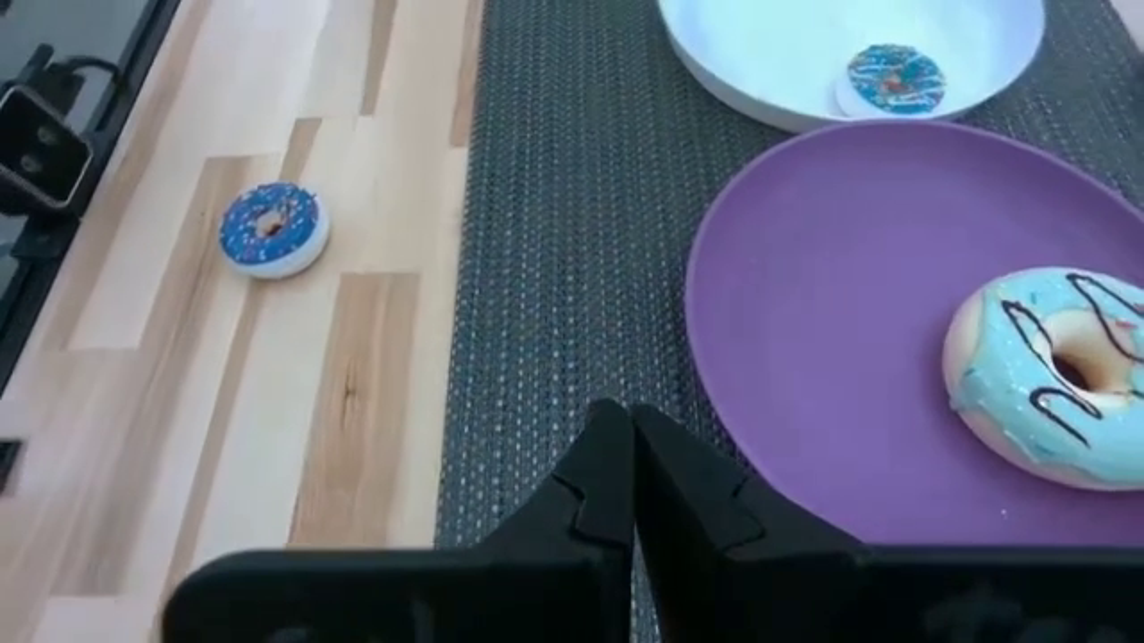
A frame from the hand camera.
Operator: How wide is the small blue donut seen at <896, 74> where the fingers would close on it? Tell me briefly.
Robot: Probably around 44 millimetres.
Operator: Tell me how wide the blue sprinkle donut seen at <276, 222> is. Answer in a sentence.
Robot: I'd say 47 millimetres.
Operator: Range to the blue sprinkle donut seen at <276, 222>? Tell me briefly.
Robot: Estimated at 266 millimetres.
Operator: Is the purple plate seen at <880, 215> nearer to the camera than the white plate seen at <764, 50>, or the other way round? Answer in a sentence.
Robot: The purple plate is closer to the camera.
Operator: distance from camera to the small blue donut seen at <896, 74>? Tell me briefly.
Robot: Estimated at 282 millimetres.
